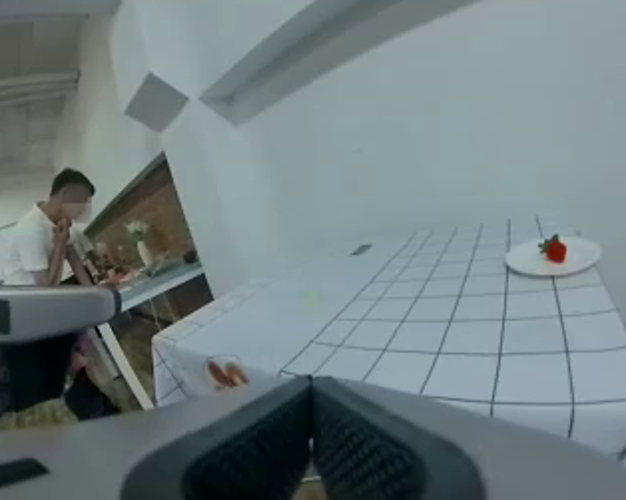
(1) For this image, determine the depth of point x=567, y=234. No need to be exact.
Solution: 48 cm.
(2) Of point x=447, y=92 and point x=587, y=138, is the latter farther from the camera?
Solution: No.
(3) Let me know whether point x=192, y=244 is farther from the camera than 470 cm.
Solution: No.
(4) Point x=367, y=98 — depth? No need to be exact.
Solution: 86 cm.
